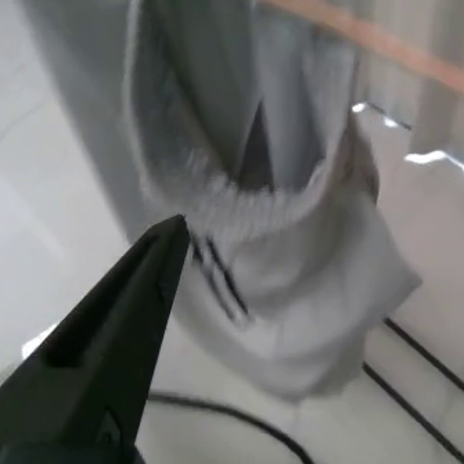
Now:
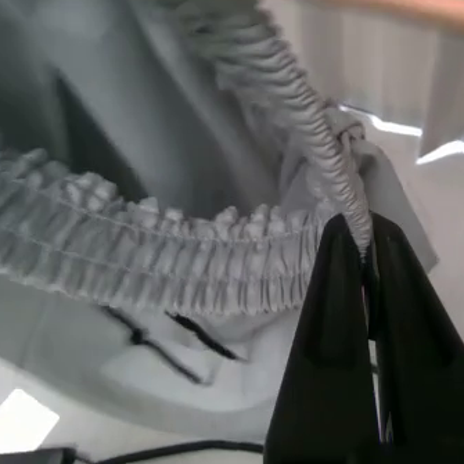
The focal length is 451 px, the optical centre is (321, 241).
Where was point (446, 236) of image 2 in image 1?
out of view
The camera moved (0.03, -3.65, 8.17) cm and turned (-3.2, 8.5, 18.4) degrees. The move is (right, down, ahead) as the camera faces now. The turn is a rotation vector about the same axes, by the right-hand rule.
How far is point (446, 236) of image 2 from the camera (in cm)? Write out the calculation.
Match in image 1: out of view, so can't triangulate
Depth ≈ 125.2 cm
